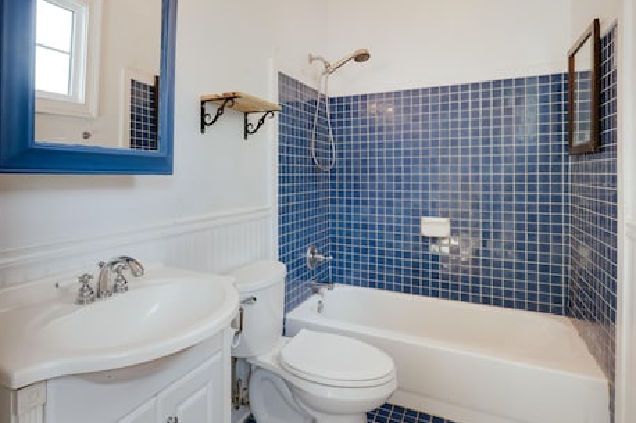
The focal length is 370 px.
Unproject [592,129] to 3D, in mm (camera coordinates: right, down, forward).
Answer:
(1246, -386, 1813)

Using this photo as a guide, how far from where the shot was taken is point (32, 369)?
2.02 feet

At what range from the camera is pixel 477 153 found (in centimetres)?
247

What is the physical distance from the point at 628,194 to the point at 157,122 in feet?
5.67

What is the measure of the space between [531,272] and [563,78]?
1172 millimetres

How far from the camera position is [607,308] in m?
1.72

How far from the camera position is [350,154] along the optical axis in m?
2.77

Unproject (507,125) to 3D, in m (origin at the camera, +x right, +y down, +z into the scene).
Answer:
(1.16, -0.55, 2.39)

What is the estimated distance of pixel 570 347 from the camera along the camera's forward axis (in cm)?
213

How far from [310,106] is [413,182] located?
882 millimetres

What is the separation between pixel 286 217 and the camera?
7.23 feet

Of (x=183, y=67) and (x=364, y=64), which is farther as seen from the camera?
(x=364, y=64)

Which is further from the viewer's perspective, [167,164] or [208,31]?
[208,31]

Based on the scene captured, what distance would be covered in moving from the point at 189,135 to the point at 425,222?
1.70m

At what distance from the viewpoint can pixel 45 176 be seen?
94cm

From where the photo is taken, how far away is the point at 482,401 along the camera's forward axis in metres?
1.92

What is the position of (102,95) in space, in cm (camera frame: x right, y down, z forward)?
(-66, -36, 105)

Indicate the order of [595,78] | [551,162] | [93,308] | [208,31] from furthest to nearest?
[551,162], [595,78], [208,31], [93,308]

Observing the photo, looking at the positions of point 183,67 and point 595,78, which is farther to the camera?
point 595,78

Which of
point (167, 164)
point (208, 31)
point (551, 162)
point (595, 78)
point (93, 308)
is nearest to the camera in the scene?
point (93, 308)

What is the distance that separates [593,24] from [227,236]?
1918 millimetres

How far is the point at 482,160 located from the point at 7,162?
2434 mm

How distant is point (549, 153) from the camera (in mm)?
2335
